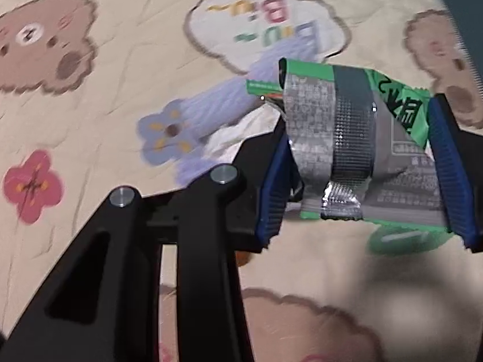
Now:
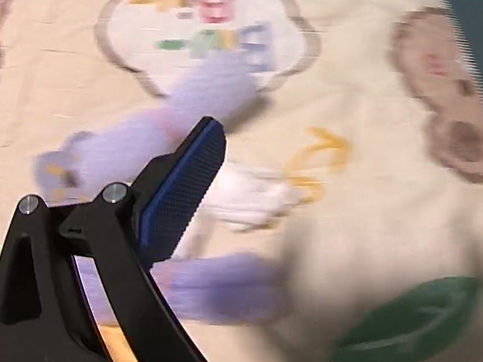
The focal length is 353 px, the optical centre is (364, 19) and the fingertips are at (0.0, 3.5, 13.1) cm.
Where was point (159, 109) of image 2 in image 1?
[241, 81]
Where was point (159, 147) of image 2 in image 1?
[246, 102]
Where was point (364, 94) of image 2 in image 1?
[386, 67]
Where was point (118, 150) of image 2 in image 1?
[210, 109]
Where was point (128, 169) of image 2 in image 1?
[220, 120]
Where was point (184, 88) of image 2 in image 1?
[259, 66]
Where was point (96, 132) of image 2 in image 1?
[190, 98]
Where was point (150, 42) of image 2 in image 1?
[229, 36]
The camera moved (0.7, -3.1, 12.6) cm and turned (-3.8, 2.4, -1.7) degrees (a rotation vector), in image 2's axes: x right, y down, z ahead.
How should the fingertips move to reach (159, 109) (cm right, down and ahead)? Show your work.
In image 1: (241, 81)
Lens distortion: too large to triangulate
Estimated depth ≈ 20.2 cm
Right of the camera ≈ -13.7 cm
Down from the camera ≈ 6.0 cm
From the fingertips = (right, down, depth) − fingertips = (-13.7, 6.0, 20.2) − (0.0, 3.5, 13.1) = (-13.7, 2.5, 7.1) cm
Would the fingertips close on that exact spot? no
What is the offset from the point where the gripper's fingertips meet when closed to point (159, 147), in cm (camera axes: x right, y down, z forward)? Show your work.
In image 1: (246, 102)
Lens distortion: too large to triangulate
Estimated depth ≈ 19.1 cm
Right of the camera ≈ -13.3 cm
Down from the camera ≈ 8.3 cm
From the fingertips = (right, down, depth) − fingertips = (-13.3, 8.3, 19.1) − (0.0, 3.5, 13.1) = (-13.3, 4.8, 6.0) cm
Would the fingertips close on that exact spot? no
